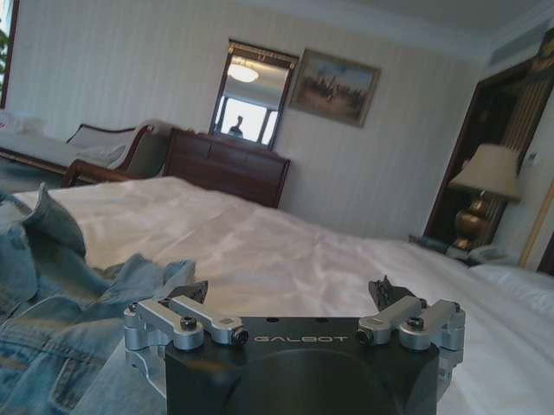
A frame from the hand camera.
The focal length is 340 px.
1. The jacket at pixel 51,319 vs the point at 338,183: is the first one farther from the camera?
No.
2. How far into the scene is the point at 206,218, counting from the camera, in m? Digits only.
1.12
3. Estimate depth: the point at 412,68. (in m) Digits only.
3.41
